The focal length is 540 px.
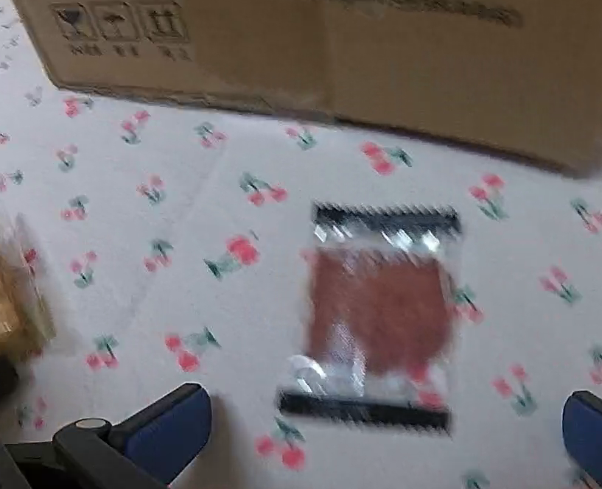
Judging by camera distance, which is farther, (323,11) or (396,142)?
(396,142)

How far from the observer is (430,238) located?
0.18m

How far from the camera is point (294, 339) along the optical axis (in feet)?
0.55

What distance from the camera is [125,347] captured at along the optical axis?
17.2cm

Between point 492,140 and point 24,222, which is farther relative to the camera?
point 24,222

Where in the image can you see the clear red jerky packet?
(379, 314)

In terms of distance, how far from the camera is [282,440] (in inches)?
5.88

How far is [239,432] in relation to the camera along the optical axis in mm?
152

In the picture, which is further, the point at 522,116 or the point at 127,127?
the point at 127,127

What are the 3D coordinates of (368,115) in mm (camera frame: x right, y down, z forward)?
(25, -49, 202)

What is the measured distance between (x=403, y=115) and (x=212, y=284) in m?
0.09

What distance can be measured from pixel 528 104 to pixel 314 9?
7.8cm

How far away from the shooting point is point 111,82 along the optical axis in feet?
0.77

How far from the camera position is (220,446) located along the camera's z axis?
0.15 m

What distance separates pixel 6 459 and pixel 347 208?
0.464ft

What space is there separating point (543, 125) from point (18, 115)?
9.58 inches

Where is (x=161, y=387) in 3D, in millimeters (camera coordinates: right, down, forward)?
(-44, 44, 163)

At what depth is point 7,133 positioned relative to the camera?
243mm
